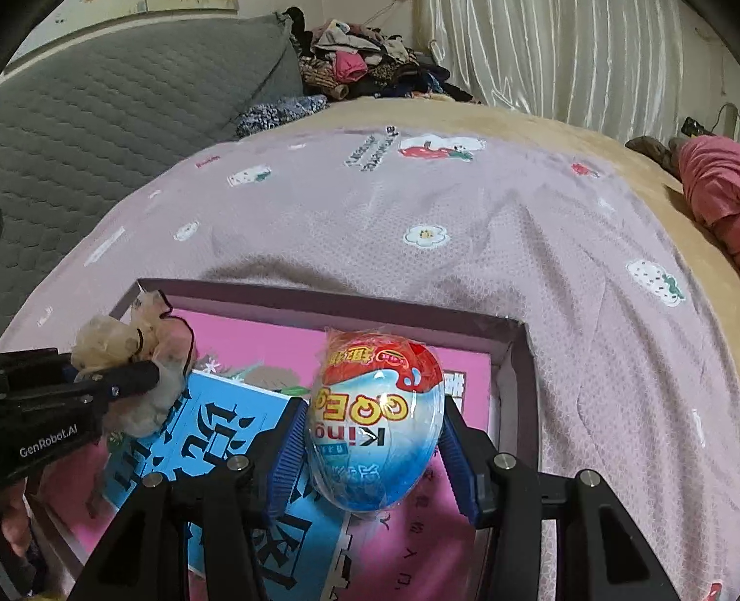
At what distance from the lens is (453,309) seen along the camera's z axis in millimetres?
158

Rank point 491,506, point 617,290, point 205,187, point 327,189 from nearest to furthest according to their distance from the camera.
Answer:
point 491,506 < point 617,290 < point 327,189 < point 205,187

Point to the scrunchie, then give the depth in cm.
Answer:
(125, 341), 13.5 cm

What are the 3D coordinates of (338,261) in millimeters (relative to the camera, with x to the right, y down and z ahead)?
(-24, -30, 227)

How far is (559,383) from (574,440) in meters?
0.036

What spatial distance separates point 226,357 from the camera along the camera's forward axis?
0.181 m

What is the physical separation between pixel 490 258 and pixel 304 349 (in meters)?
0.149

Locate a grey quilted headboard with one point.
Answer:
[104, 105]

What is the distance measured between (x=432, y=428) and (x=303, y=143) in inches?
22.28

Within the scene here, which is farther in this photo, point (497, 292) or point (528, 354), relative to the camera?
point (497, 292)

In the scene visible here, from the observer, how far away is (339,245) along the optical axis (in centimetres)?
24.2

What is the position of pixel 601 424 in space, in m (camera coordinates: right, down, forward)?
(0.130, 0.066, 0.120)

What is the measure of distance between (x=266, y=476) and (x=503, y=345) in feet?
0.452

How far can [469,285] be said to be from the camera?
0.195 metres

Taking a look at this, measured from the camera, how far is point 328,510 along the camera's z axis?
0.114 m

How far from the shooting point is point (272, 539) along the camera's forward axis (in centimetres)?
10.3

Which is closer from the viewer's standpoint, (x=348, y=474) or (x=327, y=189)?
(x=348, y=474)

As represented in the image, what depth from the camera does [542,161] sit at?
1.327ft

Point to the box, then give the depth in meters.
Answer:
(326, 302), 0.178 meters

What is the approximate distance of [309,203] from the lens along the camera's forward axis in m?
0.309

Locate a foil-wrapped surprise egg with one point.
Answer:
[375,423]
